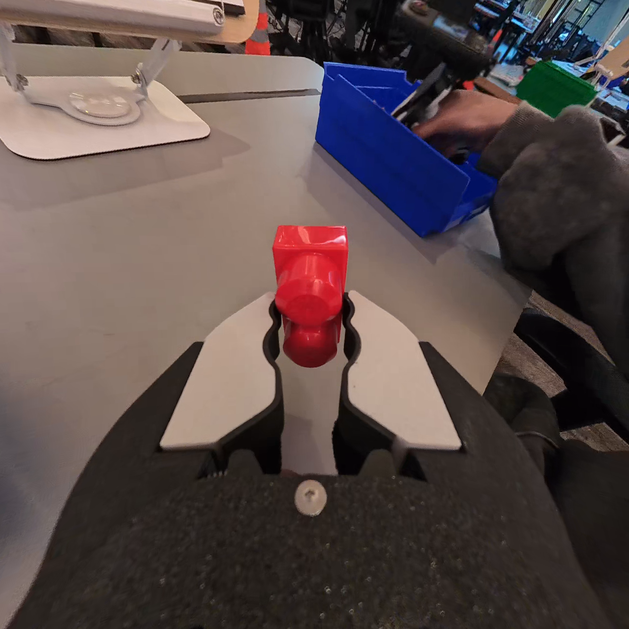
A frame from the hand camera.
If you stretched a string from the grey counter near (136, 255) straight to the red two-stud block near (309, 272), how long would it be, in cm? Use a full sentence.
Measured in 3D, the distance from the grey counter near (136, 255) to the red two-stud block near (309, 272) is 22.4 centimetres.

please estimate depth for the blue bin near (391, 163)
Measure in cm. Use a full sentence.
The depth of the blue bin near (391, 163) is 37.5 centimetres.

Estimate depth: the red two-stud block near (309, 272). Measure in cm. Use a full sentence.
Seen from the camera, the red two-stud block near (309, 272) lies at a depth of 10.4 centimetres.

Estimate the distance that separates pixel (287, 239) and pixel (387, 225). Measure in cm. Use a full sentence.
Measured in 3D, the distance from pixel (287, 239) to pixel (387, 225) is 31.8 centimetres.

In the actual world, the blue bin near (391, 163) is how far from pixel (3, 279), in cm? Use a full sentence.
Pixel (3, 279) lies at a distance from the blue bin near (391, 163) of about 43.3 centimetres.

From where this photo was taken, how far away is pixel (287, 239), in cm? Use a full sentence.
Measured from the camera, pixel (287, 239) is 11.4 centimetres away.

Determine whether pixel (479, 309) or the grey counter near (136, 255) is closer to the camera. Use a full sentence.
Between pixel (479, 309) and the grey counter near (136, 255), the one closer to the camera is the grey counter near (136, 255).

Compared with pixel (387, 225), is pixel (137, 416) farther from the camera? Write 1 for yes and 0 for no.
0

